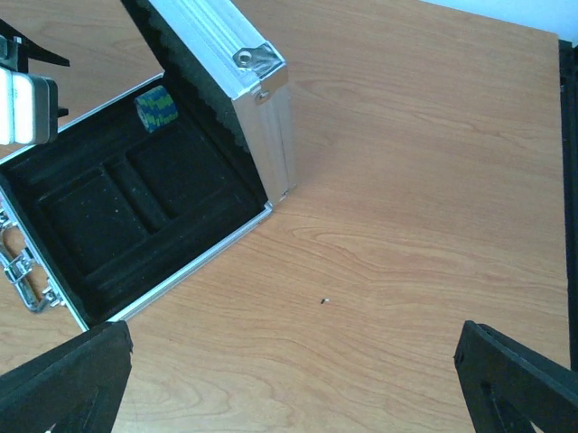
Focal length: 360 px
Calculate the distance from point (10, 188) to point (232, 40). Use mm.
roughly 314 millimetres
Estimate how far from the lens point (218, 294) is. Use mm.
roughly 361 millimetres
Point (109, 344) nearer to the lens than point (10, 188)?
yes
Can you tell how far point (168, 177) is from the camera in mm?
roughly 383 millimetres
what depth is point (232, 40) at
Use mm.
roughly 165 millimetres
